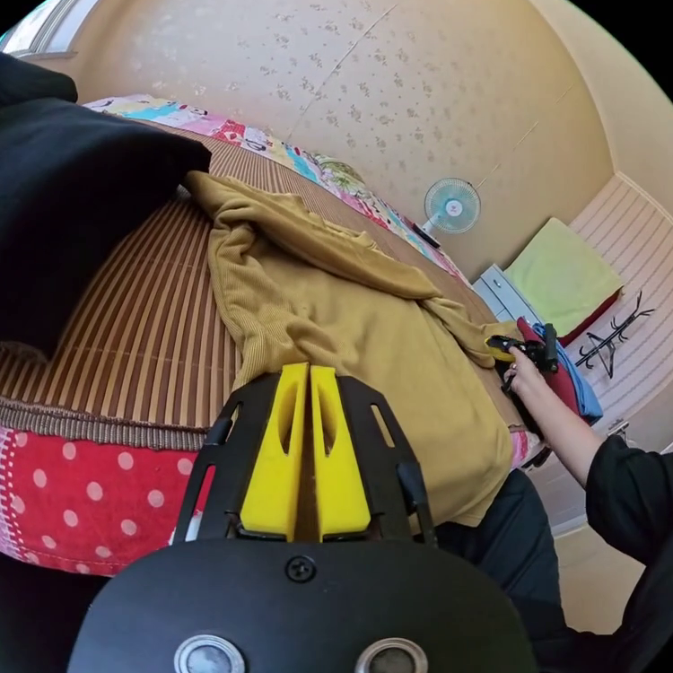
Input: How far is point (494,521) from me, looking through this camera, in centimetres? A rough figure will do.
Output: roughly 34 cm
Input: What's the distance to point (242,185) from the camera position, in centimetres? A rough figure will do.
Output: roughly 35 cm
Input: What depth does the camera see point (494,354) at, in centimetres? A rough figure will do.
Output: roughly 59 cm
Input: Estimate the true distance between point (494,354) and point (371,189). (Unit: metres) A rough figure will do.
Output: roughly 1.56 m
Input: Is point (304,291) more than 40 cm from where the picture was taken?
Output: no
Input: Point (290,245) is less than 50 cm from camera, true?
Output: yes
